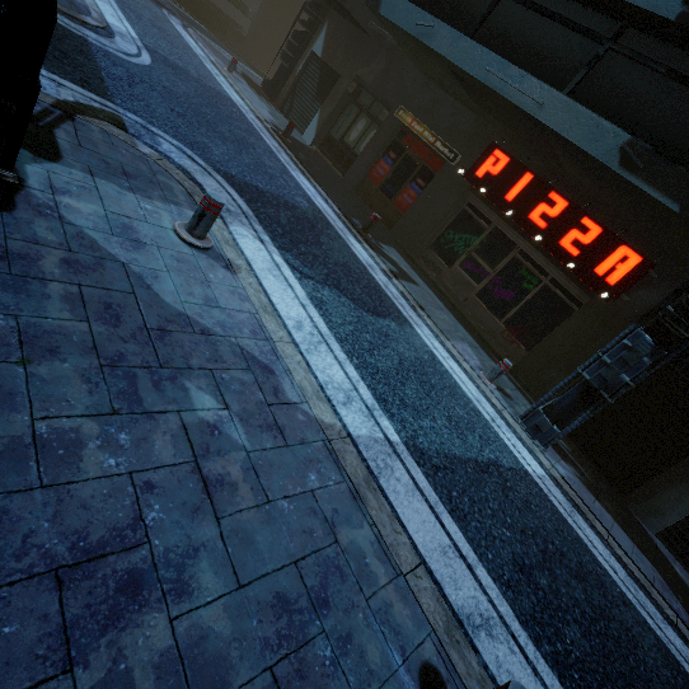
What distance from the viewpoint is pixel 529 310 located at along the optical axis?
390 inches

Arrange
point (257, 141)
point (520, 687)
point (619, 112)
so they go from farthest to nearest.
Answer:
point (257, 141)
point (619, 112)
point (520, 687)

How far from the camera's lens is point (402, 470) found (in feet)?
13.8

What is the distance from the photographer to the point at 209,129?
8514 millimetres

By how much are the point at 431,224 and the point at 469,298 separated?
2415mm

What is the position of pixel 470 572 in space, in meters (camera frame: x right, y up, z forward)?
(1.17, -2.09, 3.74)

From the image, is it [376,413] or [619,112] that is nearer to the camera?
[376,413]

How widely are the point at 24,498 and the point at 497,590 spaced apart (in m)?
3.77

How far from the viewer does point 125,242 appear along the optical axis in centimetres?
404

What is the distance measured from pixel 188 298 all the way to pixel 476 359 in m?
6.45

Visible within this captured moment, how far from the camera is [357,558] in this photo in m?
3.07

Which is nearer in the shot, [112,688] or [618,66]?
[112,688]

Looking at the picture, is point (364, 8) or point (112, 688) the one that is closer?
point (112, 688)

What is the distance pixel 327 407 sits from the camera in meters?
4.13

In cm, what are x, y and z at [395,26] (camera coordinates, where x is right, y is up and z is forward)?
(120, 735, 910)

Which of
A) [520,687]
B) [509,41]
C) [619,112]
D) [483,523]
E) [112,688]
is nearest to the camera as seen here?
[112,688]

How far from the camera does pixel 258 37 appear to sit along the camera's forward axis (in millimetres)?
23685

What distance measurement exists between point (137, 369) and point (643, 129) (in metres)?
7.81

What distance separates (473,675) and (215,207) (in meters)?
4.86

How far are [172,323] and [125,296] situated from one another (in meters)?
0.42

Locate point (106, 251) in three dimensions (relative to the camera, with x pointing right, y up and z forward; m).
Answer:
(-2.14, 0.85, 3.77)

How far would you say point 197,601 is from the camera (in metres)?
2.24

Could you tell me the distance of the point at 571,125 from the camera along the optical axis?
21.1 ft
